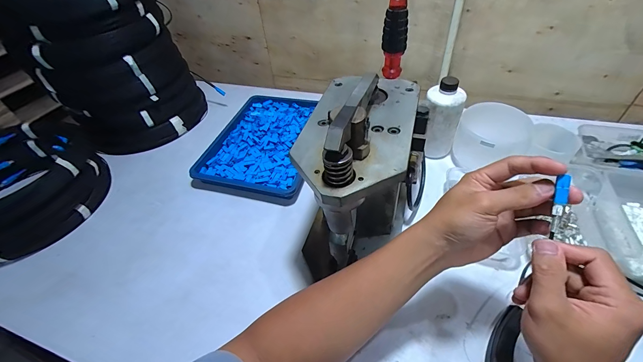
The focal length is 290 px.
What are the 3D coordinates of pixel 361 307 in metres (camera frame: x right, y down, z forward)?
(0.043, 0.135, 0.308)

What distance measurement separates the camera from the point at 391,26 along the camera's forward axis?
0.395 metres

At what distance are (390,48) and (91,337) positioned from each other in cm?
59.3

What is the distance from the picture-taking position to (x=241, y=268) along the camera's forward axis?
1.546 ft

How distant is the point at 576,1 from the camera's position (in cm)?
61.6

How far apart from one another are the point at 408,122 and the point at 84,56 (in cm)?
52.1

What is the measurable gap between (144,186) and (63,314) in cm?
27.3

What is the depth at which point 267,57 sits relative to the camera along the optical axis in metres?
0.936

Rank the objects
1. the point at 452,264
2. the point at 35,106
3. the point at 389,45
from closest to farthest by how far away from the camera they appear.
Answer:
1. the point at 452,264
2. the point at 389,45
3. the point at 35,106

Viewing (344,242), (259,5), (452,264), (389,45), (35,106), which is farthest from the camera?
(35,106)

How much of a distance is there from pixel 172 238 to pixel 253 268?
0.596 ft

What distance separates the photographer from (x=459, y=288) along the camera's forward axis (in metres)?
0.432

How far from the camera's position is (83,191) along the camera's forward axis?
0.525 m

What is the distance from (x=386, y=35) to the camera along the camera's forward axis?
406 millimetres

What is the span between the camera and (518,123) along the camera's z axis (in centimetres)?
54.1

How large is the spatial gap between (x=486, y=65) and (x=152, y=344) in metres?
0.926

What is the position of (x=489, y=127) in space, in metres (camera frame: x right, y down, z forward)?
(0.328, -0.105, 0.562)

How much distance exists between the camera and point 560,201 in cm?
24.8

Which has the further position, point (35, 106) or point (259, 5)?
point (35, 106)

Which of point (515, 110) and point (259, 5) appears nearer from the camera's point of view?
point (515, 110)

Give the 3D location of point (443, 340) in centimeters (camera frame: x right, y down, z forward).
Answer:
(16.3, 21.2, 38.5)

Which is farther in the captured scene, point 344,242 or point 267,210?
point 267,210

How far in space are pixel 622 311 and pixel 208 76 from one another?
3.761 ft
